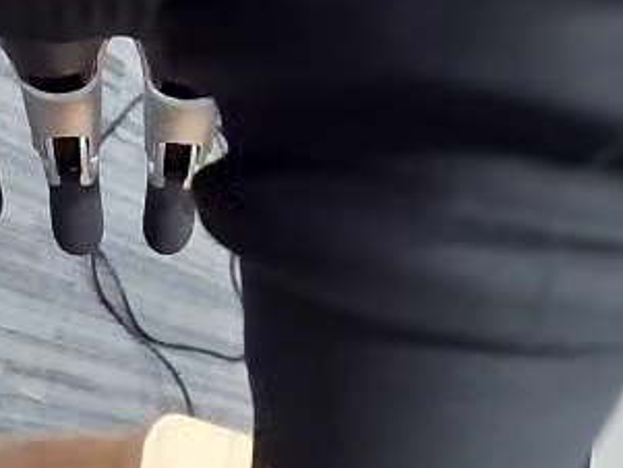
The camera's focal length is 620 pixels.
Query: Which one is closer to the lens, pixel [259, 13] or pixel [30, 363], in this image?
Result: Pixel [259, 13]
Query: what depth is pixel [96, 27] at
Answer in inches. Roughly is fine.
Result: About 3 inches
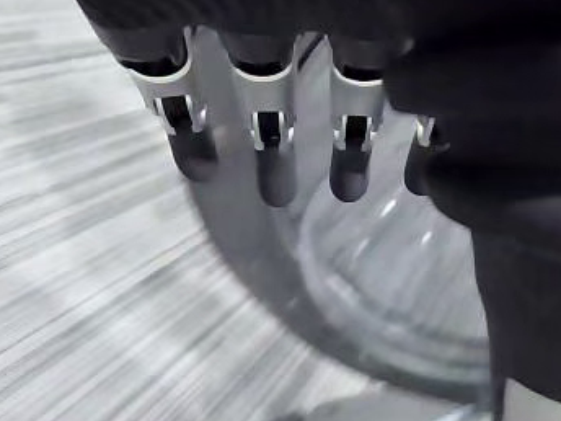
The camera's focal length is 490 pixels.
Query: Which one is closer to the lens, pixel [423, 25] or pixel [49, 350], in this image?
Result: Pixel [423, 25]
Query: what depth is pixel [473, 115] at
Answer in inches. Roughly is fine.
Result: About 2 inches
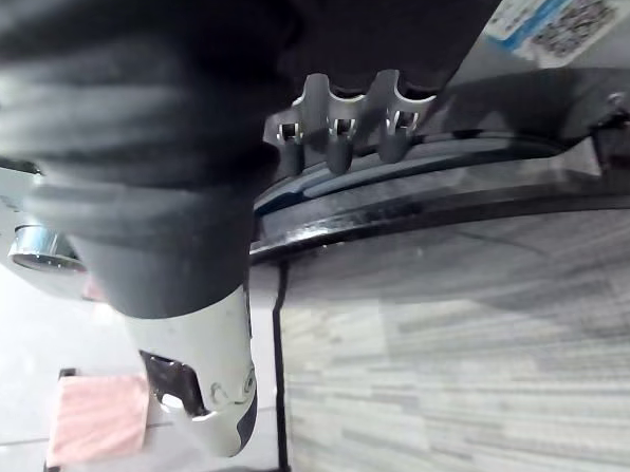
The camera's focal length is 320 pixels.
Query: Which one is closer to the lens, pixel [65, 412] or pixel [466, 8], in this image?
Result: Pixel [466, 8]
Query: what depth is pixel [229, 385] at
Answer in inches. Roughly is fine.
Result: About 3 inches
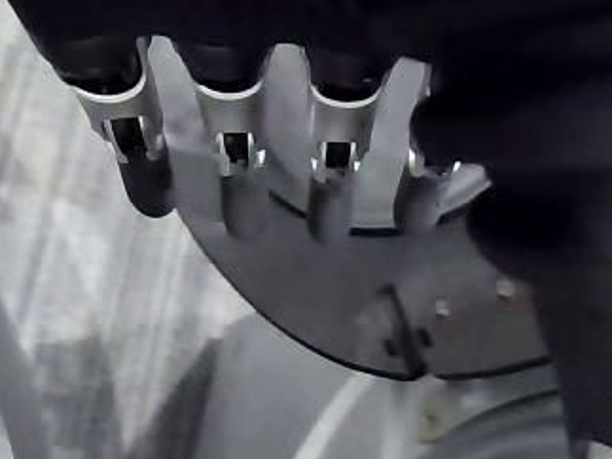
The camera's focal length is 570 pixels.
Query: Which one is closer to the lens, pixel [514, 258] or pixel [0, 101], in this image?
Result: Pixel [514, 258]
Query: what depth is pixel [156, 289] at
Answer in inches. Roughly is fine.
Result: About 25 inches
